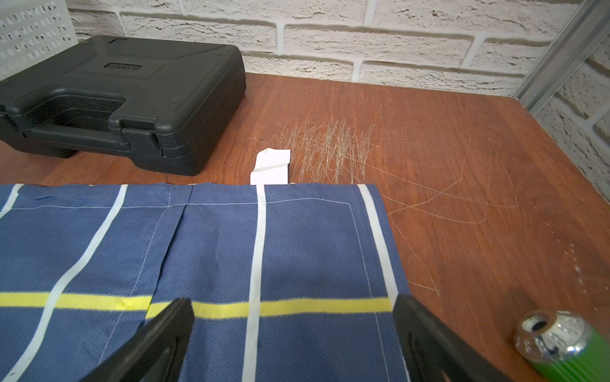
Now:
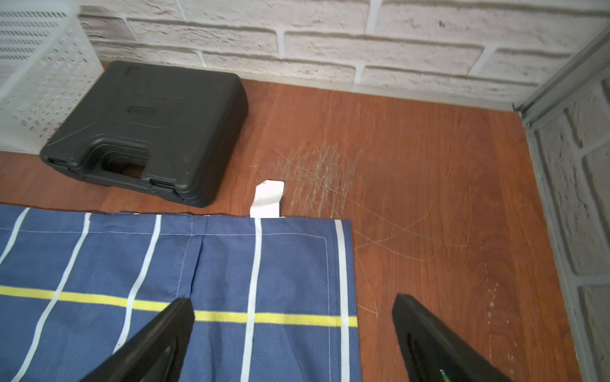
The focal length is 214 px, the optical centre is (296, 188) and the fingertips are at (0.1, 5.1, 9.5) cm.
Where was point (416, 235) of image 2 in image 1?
[456, 198]
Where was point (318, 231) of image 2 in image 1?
[339, 197]
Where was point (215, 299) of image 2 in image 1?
[197, 283]
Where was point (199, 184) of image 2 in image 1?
[189, 130]
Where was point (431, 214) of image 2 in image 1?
[465, 177]
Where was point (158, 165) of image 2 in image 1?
[134, 106]
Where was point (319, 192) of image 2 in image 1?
[333, 160]
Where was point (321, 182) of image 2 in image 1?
[334, 151]
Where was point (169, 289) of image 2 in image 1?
[124, 277]
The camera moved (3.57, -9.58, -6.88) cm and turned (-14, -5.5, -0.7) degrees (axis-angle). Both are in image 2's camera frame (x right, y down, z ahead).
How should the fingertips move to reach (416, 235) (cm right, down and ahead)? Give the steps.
Match in image 1: (456, 198)
Lens distortion: small
With the camera's turn undone = (456, 198) rotated by (14, 5.5, 0.7) degrees = (494, 146)
Parallax in y = 146 − 235 = -89 px
Pixels from centre = 146 − 188 = -42 px
Depth = (focal length × move down − pixels from centre × move ahead) ÷ parallax = (214 × (-9.58) − (-42) × (-6.88)) ÷ (-89) = (-2050.12 − 288.96) ÷ (-89) = -2339.08 ÷ (-89) = 26.3 cm
Right of the camera ≈ 14.7 cm
Down from the camera ≈ 5.4 cm
From the fingertips = (right, down, depth) − fingertips = (14.7, 5.4, 26.3) − (0.1, 5.1, 9.5) = (14.6, 0.3, 16.8) cm
Between the fingers? no
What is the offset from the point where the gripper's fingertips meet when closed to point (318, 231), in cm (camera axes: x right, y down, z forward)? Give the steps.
Match in image 1: (339, 197)
Lens distortion: small
With the camera's turn undone = (339, 197) rotated by (14, 5.5, 0.7) degrees = (362, 144)
Parallax in y = 144 − 231 = -87 px
Pixels from centre = 144 − 188 = -44 px
Depth = (focal length × move down − pixels from centre × move ahead) ÷ parallax = (214 × (-9.58) − (-44) × (-6.88)) ÷ (-87) = (-2050.12 − 302.72) ÷ (-87) = -2352.84 ÷ (-87) = 27.0 cm
Right of the camera ≈ 2.7 cm
Down from the camera ≈ 5.1 cm
From the fingertips = (right, down, depth) − fingertips = (2.7, 5.1, 27.0) − (0.1, 5.1, 9.5) = (2.6, 0.0, 17.5) cm
Between the fingers? no
